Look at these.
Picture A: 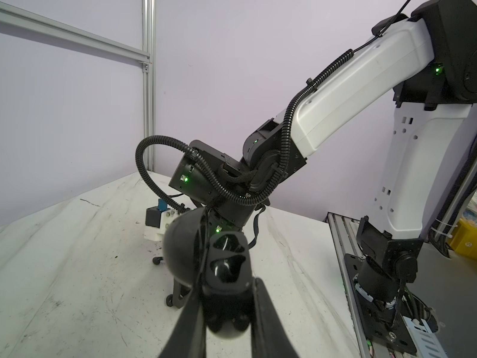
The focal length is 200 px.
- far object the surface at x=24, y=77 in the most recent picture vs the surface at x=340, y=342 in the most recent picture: surface at x=24, y=77 in the most recent picture
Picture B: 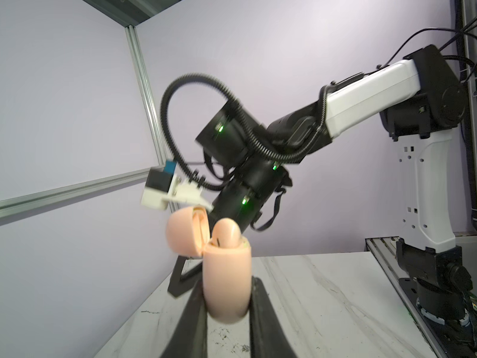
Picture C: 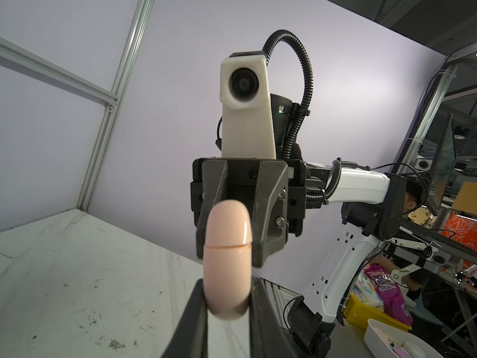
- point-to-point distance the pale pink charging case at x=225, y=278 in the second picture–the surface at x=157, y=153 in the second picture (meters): 0.865
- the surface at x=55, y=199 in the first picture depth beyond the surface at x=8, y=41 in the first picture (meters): 0.153
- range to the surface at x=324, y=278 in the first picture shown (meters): 0.437
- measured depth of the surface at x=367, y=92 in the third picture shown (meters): 0.717
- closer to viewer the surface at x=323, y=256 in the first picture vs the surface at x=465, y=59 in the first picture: surface at x=465, y=59 in the first picture
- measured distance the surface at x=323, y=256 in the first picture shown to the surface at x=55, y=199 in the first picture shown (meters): 0.715
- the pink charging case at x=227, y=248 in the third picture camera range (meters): 0.084
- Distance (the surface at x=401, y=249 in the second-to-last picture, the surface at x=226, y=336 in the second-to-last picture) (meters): 0.412
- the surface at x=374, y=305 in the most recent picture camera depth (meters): 0.753
